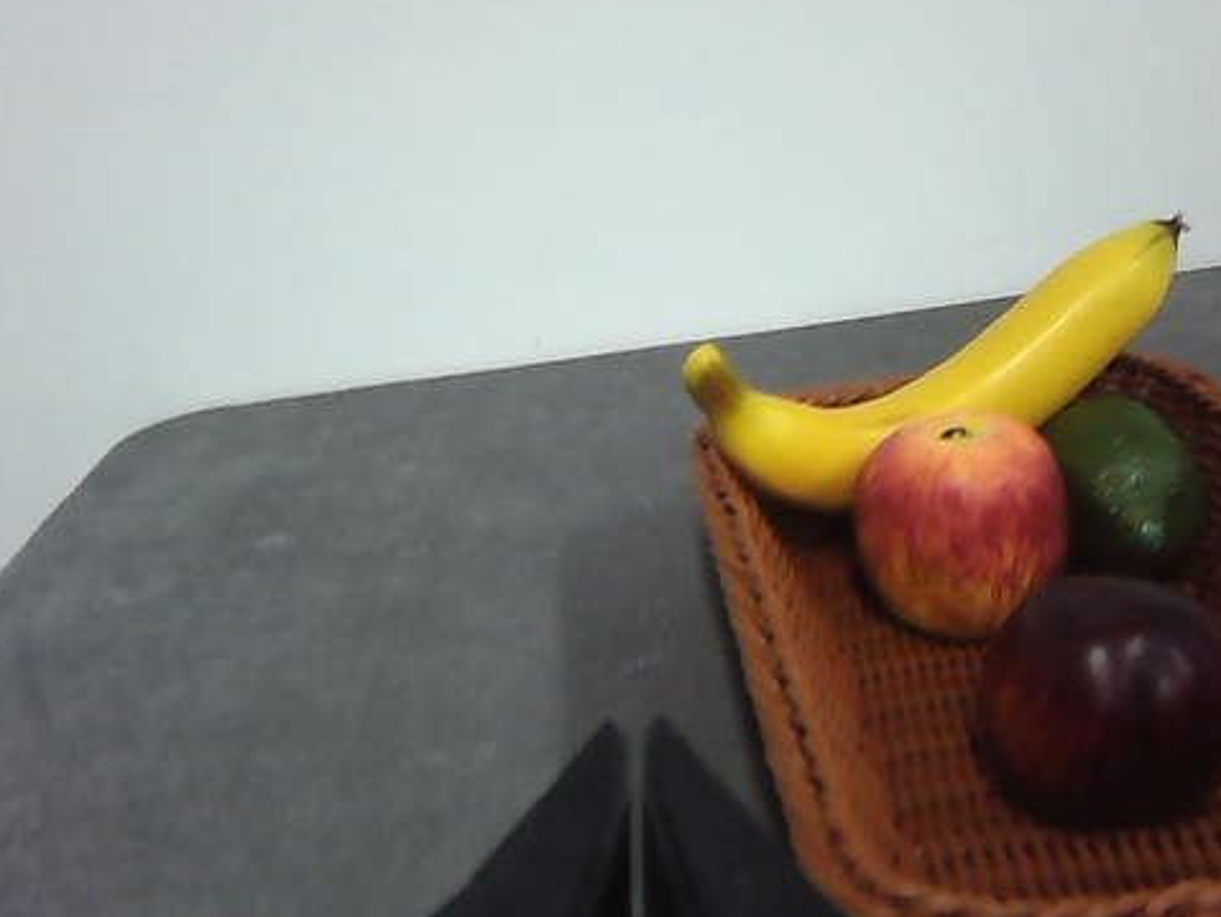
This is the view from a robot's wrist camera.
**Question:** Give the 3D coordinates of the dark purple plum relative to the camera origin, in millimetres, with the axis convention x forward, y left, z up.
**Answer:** (285, -114, -54)

